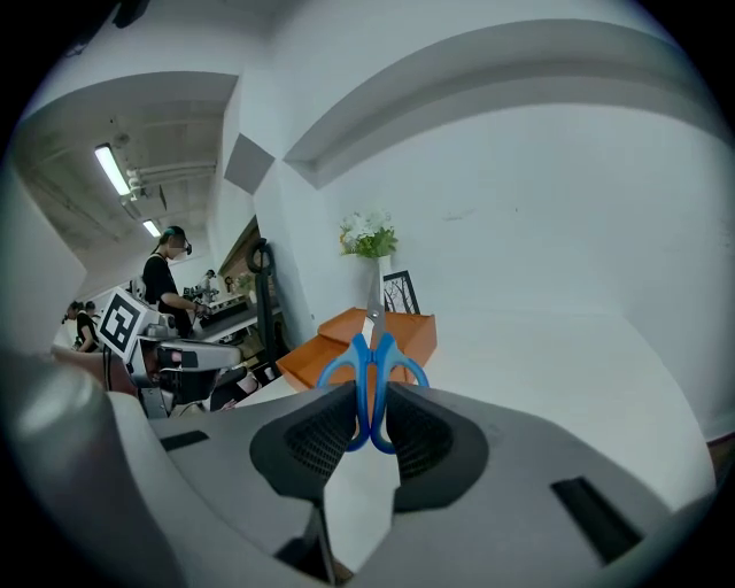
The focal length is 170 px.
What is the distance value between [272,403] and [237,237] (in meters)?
2.323

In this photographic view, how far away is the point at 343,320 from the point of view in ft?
1.535

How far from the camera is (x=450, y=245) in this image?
516mm

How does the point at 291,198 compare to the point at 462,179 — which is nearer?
the point at 462,179

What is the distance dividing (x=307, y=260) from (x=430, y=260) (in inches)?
22.15

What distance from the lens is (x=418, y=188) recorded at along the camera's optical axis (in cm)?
51.9

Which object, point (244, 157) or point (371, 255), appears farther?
point (244, 157)

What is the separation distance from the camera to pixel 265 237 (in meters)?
0.950

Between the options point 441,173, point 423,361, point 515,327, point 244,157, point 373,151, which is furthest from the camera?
point 244,157

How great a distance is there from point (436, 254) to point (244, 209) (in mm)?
1726

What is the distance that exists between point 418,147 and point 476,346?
628 mm

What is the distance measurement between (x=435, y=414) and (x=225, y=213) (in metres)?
2.970

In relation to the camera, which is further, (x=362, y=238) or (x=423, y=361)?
(x=362, y=238)

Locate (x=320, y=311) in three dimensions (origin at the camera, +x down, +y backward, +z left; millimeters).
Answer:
(84, -874, 238)

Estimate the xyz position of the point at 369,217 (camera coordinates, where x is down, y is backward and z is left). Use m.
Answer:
(-0.212, -0.448, -0.005)

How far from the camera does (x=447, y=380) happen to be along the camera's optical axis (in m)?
0.293

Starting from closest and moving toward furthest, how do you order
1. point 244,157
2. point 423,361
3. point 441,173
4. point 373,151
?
point 423,361 → point 441,173 → point 373,151 → point 244,157

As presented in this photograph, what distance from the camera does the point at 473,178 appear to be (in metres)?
0.403

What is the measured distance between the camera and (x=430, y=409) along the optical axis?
0.228 feet

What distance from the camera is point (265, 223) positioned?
89.5 cm

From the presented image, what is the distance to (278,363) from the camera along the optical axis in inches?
13.58

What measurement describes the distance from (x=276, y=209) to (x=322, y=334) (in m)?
0.718

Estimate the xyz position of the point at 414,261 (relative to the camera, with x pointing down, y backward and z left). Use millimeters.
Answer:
(-125, -617, -170)
